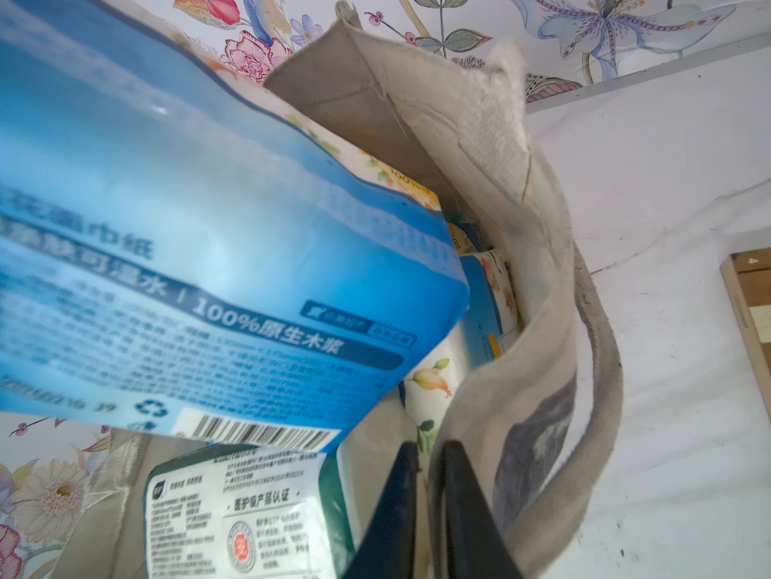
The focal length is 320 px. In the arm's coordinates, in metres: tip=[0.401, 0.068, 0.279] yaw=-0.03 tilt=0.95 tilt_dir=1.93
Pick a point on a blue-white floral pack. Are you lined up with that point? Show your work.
Blue-white floral pack: pixel (228, 278)
Where the gripper would land if lowered vertically: (430, 462)
Error right in the image ≈ -0.023 m
Error up in the image ≈ 0.038 m
Image right, in the arm's axes = (cos(yaw), sin(yaw)) = (cos(-0.03), sin(-0.03)) = (1.000, -0.030)
Image up, in the arm's axes = (-sin(yaw), cos(yaw)) = (0.030, 1.000)
Move = error right · image right + error up · image up = -0.023 · (1.000, -0.030) + 0.038 · (0.030, 1.000) = (-0.022, 0.039) m
New position = tip + move = (0.401, 0.068) + (-0.022, 0.039) = (0.379, 0.107) m
Distance to move = √((-0.022)² + 0.039²) = 0.045 m
Lined up (within 0.02 m)? 0.045 ≥ 0.02, so no
